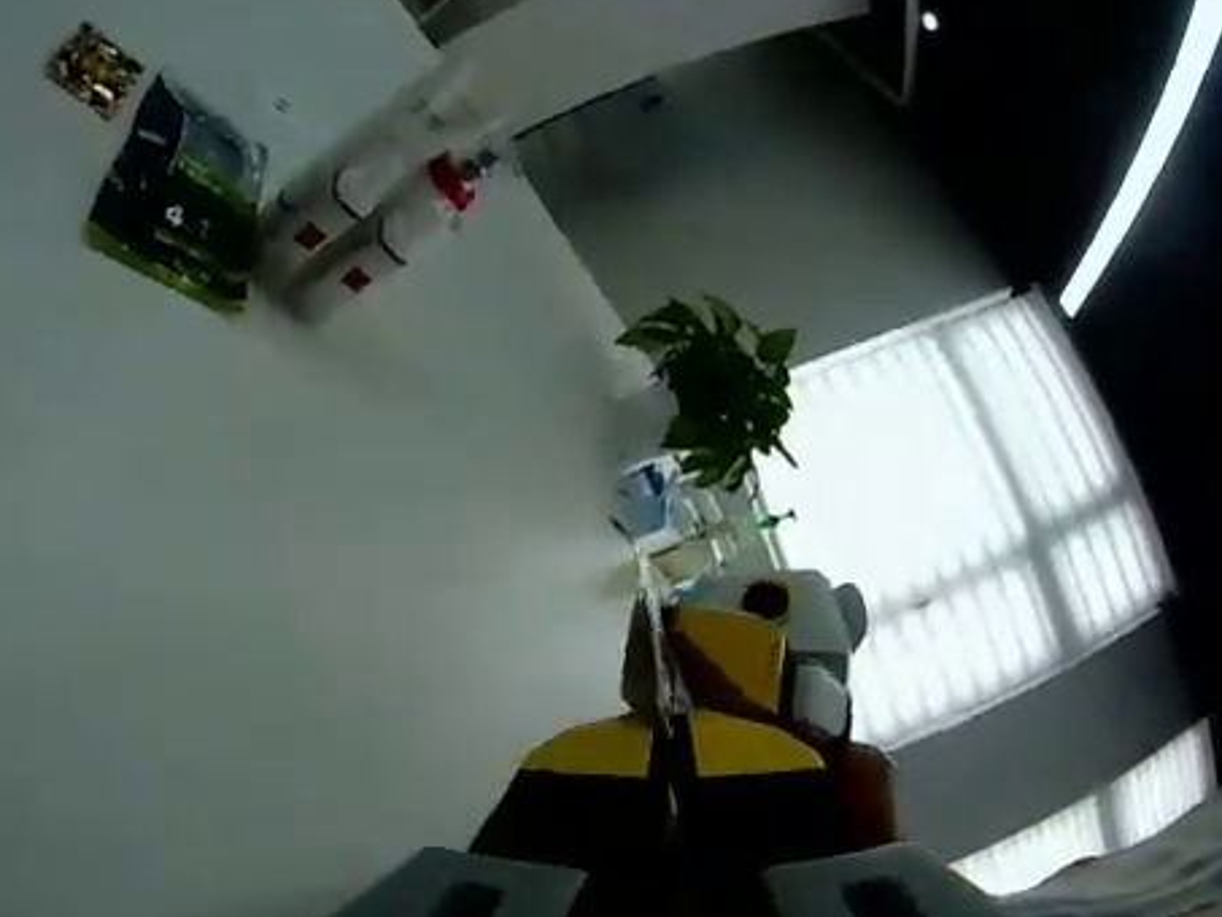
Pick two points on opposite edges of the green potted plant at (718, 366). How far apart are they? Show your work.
Actual size ≈ 32.8 cm
Opposite edges: (690, 303), (757, 453)
Apparent size = √((757 - 690)² + (453 - 303)²) = 164 px
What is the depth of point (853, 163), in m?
2.730
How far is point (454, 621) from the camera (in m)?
0.362
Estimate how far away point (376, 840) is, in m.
0.204
